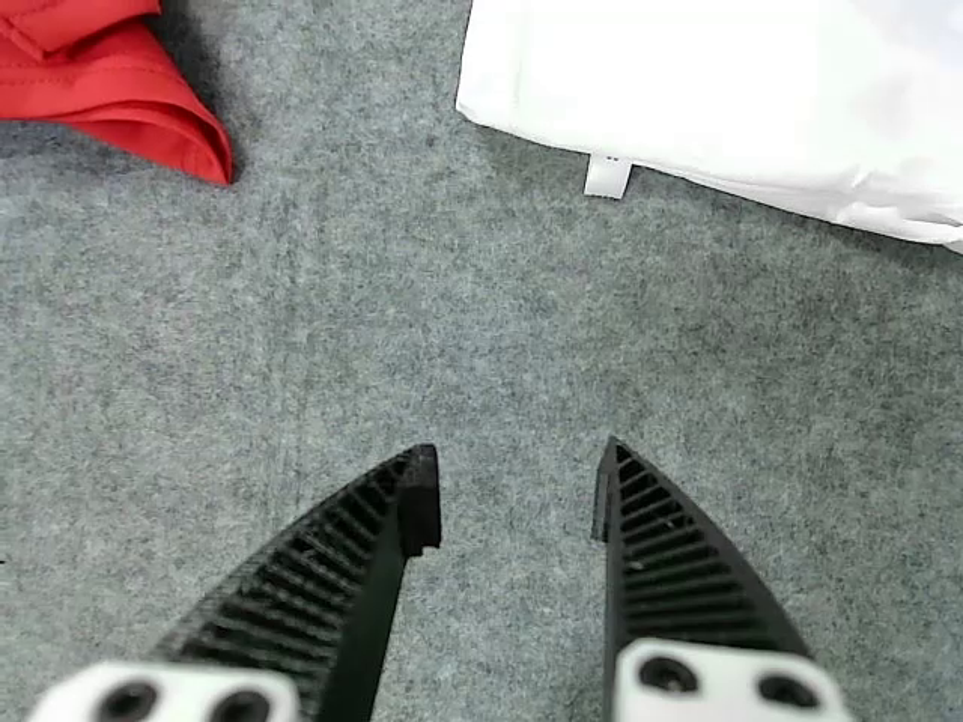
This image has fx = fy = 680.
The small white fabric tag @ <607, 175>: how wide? 1.4 centimeters
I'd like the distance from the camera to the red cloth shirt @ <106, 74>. 22.4 centimeters
